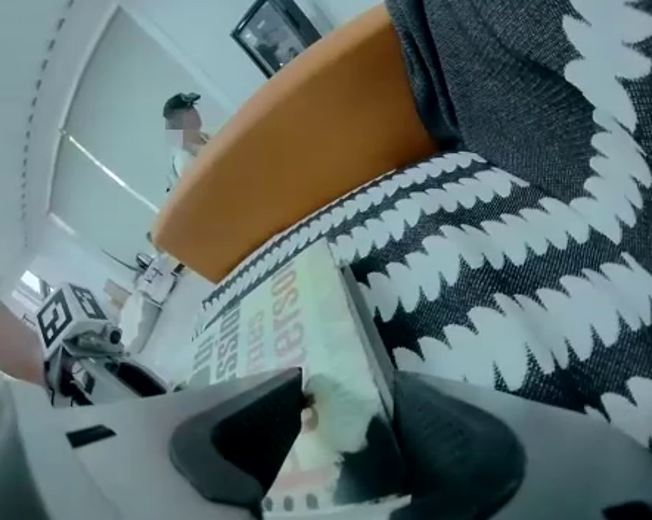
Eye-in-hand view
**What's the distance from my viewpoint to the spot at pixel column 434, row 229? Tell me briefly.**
The camera is 16.0 centimeters from the spot at pixel column 434, row 229.

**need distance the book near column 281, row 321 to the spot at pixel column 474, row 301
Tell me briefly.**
Best guess: 12.6 centimeters.

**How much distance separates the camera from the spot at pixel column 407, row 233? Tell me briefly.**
17.5 centimeters or so.

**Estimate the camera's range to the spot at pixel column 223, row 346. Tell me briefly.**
Depth: 18.2 centimeters.

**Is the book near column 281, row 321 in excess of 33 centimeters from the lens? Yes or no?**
no

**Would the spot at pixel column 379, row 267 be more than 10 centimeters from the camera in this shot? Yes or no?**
yes

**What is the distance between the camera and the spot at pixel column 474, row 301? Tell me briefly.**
Somewhere near 10.8 centimeters.

